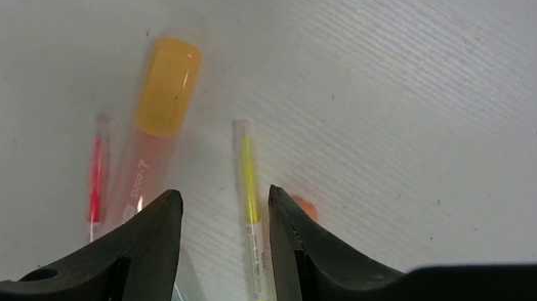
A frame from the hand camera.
| the slim yellow pen forward offset from the jaw tips along the gripper's axis | 5.1cm |
| fingertip-to-yellow cap distance | 7.3cm |
| hand lateral shift for the slim yellow pen | 0.8cm right |
